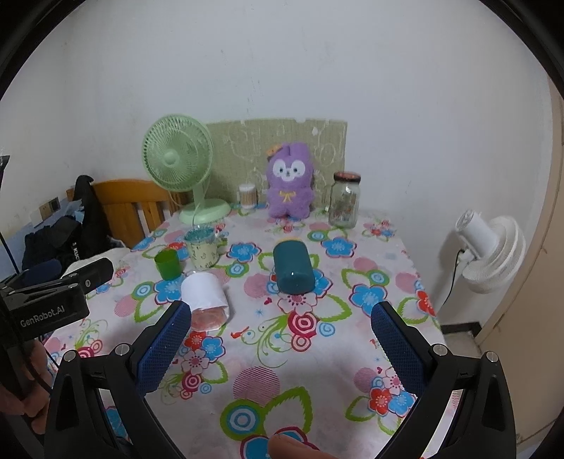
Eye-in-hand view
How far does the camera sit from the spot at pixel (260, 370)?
Maybe 9.6 in.
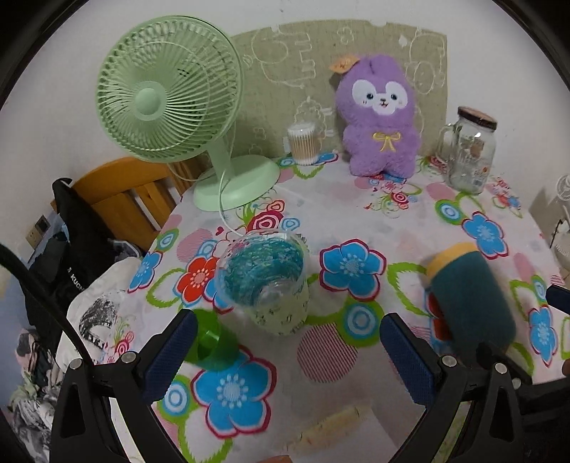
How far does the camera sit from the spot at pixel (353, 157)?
Maybe 13.1 in.
